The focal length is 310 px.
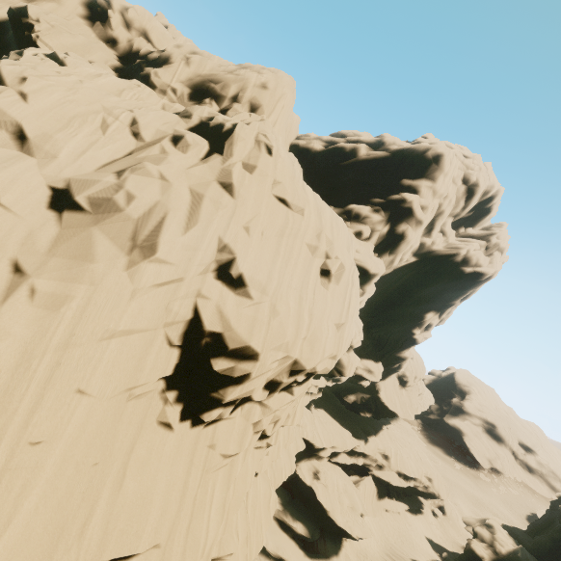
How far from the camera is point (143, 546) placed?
963cm

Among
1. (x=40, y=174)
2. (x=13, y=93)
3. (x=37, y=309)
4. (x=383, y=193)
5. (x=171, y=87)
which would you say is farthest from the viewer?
(x=383, y=193)

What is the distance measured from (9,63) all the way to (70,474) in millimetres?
16499

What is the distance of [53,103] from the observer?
12271 millimetres

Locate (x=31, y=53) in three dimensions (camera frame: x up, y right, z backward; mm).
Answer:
(11666, -12812, -15716)

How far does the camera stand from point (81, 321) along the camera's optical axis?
818 cm

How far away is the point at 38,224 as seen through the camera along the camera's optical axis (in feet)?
31.5

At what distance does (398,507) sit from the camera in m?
46.2

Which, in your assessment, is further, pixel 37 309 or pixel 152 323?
pixel 152 323

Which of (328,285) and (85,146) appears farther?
(328,285)

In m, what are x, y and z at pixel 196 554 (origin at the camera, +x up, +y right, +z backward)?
(-9.79, -3.02, -10.83)

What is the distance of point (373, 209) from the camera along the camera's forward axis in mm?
28610

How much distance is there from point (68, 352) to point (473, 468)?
97.5 m

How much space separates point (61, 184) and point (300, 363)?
11532mm

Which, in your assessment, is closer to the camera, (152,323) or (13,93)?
(152,323)

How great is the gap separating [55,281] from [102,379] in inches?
126

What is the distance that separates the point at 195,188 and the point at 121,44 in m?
22.7

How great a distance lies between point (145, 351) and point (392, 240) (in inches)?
1016

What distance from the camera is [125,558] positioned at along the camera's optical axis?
9.48 metres

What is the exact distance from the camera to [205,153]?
14.4 metres

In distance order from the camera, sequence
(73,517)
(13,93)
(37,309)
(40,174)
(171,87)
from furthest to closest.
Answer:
(171,87), (13,93), (40,174), (73,517), (37,309)

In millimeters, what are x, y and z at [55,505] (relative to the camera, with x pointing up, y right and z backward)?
(-5876, -5879, -7852)

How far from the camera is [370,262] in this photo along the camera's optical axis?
2338 cm
